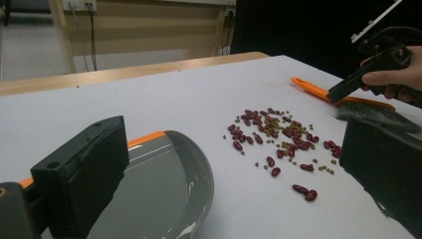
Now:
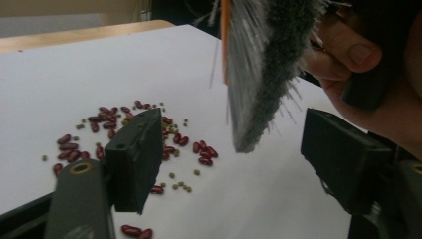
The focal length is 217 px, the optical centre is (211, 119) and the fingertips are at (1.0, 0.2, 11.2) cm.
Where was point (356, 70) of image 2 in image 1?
out of view
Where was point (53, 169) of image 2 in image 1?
[233, 144]
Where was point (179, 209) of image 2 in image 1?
[329, 183]
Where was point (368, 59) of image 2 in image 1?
out of view
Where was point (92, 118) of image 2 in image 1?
[243, 116]
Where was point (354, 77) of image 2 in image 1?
out of view
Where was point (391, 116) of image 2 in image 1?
out of view
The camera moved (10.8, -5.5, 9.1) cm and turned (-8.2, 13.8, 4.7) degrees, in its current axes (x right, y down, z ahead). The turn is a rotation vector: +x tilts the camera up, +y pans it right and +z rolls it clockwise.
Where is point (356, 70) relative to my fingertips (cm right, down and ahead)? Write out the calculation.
Same point in image 1: out of view, so can't triangulate
Depth ≈ 12.8 cm
Right of the camera = (x − centre x) × depth / focal length = (356 − 211) × 12.8 / 217 = 8.6 cm
Down from the camera = (y − centre y) × depth / focal length = (70 − 119) × 12.8 / 217 = -2.9 cm
Offset = (right, down, depth) − fingertips = (8.6, -2.9, 12.8) − (1.0, 0.2, 11.2) = (7.6, -3.1, 1.6) cm
Would closing now pinch that exact spot? no
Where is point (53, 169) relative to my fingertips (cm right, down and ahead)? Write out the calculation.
Same point in image 1: (233, 144)
Lens distortion: small
Corrected for the turn = (233, 144) rotated by (8.2, -13.8, -4.7) degrees = (181, 113)
Parallax in x = 181 − 53 = 128 px
Pixels from centre = 181 − 211 = -30 px
Depth = (focal length × move right − pixels from centre × move ahead) / parallax = (217 × 10.8 − (-30) × 9.1) / 128 = (2343.6 − (-273)) / 128 = 2616.6 / 128 = 20.4 cm
Right of the camera ≈ -15.0 cm
Down from the camera ≈ 4.8 cm
Offset = (right, down, depth) − fingertips = (-15.0, 4.8, 20.4) − (1.0, 0.2, 11.2) = (-16.0, 4.6, 9.2) cm
Would closing now pinch that exact spot? no
